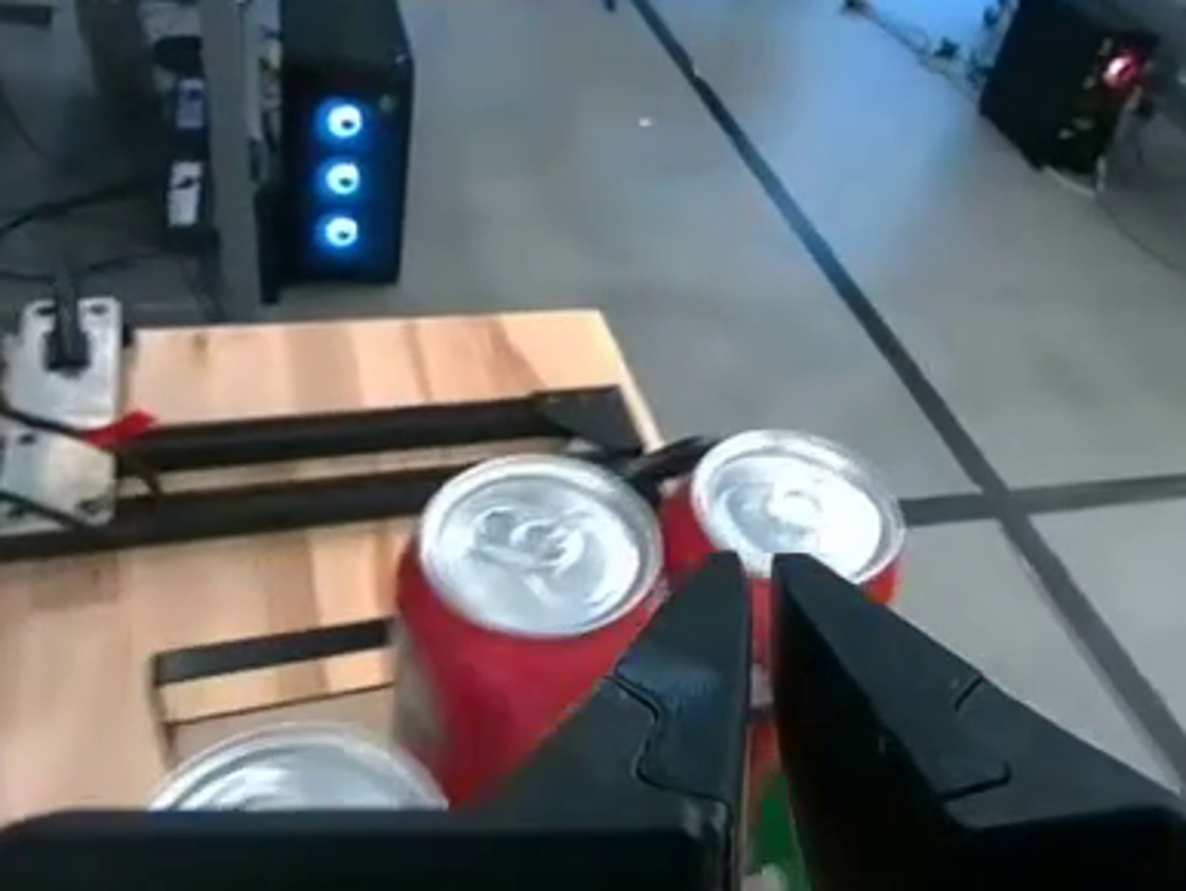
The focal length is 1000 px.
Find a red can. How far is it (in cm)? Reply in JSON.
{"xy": [526, 576], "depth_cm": 22.0}
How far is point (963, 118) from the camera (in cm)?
346.2
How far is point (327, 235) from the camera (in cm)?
194.5
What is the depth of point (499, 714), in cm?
21.2
